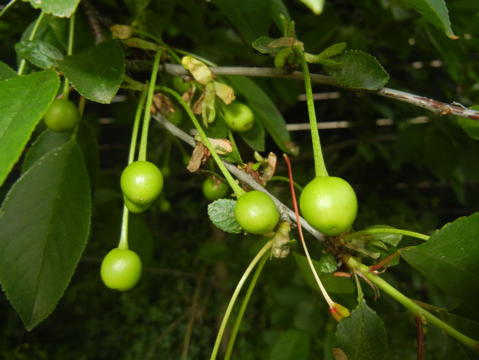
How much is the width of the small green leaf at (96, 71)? 1.3 cm
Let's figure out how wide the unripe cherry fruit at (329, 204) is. 1.2 cm
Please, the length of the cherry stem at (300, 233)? 3.4 cm
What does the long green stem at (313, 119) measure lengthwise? 2.7 cm
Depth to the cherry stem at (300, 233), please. 12.7 cm
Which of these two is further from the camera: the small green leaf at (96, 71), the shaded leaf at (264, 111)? The shaded leaf
